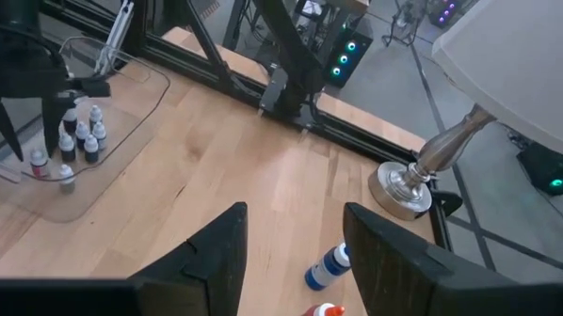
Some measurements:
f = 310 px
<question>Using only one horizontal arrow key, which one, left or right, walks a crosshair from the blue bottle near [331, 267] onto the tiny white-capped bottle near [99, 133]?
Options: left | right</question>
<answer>left</answer>
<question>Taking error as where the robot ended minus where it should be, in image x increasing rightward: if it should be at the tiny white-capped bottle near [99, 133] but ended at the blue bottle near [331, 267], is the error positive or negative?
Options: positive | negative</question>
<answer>positive</answer>
